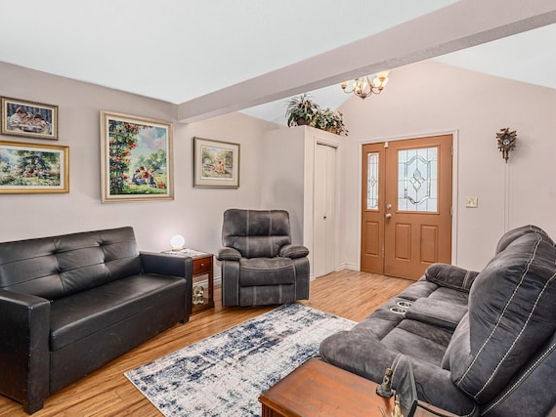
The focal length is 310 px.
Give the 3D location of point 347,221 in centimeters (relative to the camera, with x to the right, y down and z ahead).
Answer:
(113, 21, 495)

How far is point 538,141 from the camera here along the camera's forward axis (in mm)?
3278

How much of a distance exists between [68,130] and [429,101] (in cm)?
420

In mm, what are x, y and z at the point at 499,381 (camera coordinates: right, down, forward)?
(721, 562, 971)

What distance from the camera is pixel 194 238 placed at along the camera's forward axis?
3902mm

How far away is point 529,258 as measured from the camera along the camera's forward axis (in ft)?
3.43

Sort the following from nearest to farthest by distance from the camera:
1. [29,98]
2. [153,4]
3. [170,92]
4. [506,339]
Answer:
[506,339] < [153,4] < [29,98] < [170,92]

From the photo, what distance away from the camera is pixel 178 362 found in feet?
7.32

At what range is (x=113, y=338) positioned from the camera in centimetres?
220

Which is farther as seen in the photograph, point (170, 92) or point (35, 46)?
point (170, 92)

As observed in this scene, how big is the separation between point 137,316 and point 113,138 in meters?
1.83

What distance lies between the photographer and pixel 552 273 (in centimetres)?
92

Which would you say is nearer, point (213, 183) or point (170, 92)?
point (170, 92)

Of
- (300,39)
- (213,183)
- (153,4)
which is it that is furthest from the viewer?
(213,183)

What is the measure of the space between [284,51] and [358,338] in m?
2.07

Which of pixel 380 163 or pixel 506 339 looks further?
pixel 380 163

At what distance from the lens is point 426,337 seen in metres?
1.69

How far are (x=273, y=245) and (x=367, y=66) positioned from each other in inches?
90.1

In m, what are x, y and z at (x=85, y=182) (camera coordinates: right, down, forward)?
(-1.85, -0.25, 3.01)

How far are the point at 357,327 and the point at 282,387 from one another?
0.84 meters

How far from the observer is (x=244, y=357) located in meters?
2.29

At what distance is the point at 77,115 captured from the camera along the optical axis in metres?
2.92

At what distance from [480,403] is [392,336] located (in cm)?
65
